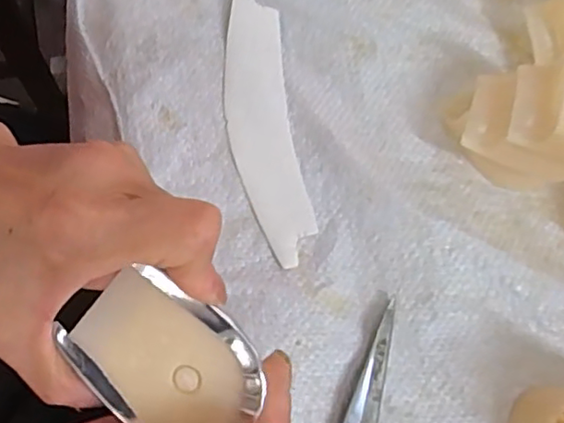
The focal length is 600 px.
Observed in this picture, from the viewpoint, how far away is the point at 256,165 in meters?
0.328

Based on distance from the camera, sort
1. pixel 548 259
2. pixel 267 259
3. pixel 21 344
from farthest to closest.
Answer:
pixel 548 259
pixel 267 259
pixel 21 344

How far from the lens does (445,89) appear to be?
364 mm

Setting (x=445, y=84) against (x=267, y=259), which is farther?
(x=445, y=84)

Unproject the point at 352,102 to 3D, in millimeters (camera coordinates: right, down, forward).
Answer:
(35, -60, 352)

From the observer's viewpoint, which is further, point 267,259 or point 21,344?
point 267,259

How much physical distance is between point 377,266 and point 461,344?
52mm

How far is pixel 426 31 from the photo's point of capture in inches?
14.45

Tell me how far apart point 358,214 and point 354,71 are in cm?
8.1

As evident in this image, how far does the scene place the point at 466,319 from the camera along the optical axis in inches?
13.22

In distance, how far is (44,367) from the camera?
194mm

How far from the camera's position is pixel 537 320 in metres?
0.345

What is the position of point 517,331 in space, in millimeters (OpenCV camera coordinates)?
(109, 57, 341)

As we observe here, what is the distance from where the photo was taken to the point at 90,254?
172 millimetres

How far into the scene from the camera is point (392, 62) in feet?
1.183

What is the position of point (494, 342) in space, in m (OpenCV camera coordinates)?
(0.097, 0.063, 0.337)

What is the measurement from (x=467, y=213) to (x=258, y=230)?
0.357 feet

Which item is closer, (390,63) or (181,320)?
(181,320)

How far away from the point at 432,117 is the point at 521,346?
12.3cm

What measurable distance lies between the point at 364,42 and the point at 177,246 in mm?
224

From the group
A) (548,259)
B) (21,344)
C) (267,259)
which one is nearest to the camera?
(21,344)

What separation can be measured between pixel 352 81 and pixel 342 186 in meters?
0.061

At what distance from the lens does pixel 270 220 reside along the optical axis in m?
0.324
